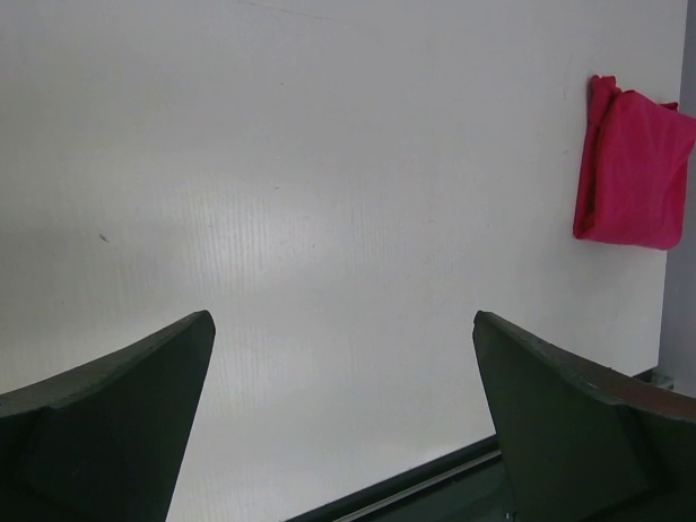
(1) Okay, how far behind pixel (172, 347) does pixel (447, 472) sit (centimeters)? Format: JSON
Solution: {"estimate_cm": 39.8}
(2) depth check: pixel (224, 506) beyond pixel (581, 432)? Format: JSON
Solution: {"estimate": true}
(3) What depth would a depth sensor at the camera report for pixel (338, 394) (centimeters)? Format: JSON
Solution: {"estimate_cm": 41.5}
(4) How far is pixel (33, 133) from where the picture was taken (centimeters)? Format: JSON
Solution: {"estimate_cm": 27.7}
